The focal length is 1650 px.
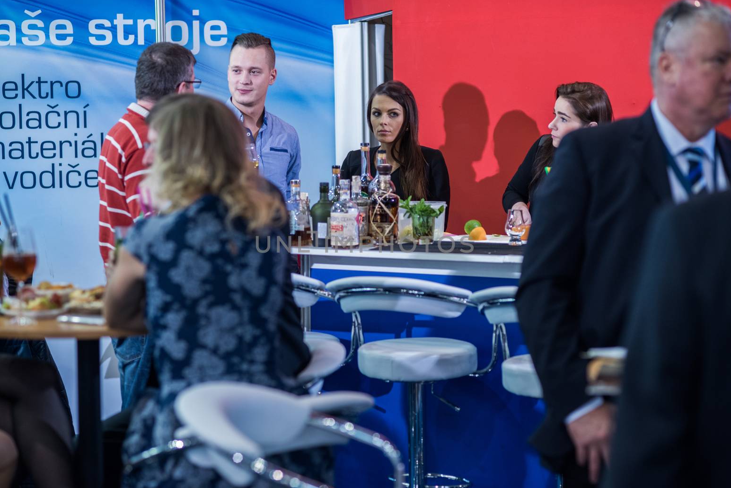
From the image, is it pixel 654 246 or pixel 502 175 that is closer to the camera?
pixel 654 246

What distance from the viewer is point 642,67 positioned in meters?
9.45

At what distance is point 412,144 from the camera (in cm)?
852

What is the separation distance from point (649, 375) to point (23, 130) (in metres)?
8.79

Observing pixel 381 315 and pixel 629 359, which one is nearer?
pixel 629 359

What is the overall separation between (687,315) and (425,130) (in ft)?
29.4

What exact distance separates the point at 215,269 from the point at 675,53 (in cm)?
105

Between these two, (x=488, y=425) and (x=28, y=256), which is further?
(x=488, y=425)

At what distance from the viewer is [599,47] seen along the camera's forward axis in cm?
967

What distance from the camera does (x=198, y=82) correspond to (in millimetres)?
6541

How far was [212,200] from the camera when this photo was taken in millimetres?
3572

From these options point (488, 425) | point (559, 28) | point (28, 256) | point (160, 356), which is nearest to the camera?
point (160, 356)

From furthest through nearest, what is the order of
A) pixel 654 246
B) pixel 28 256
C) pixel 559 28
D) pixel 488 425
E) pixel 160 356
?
pixel 559 28 → pixel 488 425 → pixel 28 256 → pixel 160 356 → pixel 654 246

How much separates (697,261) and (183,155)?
198 cm

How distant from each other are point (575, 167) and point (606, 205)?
4.0 inches

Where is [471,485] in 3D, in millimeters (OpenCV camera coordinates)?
(401, 915, 6252)

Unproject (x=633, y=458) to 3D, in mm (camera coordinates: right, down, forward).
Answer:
(310, 248, 1911)

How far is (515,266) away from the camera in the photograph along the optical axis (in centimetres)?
592

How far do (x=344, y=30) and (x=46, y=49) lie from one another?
1858mm

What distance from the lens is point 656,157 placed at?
3.30 meters

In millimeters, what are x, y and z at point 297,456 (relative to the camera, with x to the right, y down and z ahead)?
(-149, 467, 3629)

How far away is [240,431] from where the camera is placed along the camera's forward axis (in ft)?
9.80

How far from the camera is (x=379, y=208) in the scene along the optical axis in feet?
21.1
